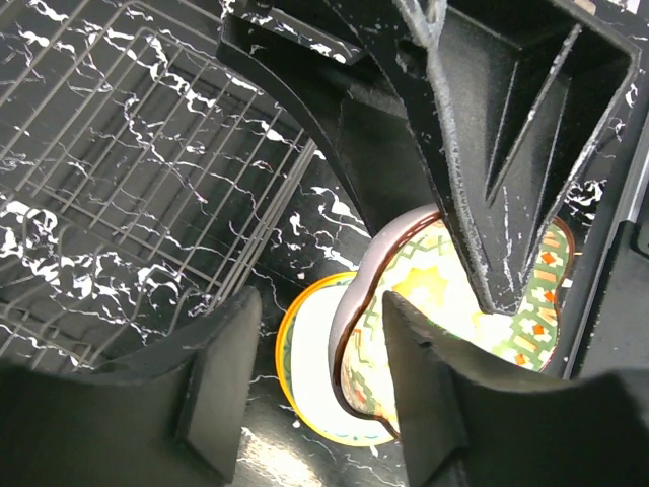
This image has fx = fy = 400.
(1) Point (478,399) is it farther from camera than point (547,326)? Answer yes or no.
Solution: No.
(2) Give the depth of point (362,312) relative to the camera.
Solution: Around 0.121 meters.
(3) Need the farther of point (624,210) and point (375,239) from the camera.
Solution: Point (624,210).
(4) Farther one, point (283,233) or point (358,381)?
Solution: Point (283,233).
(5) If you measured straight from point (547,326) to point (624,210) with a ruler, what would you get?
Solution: Around 0.391 meters.
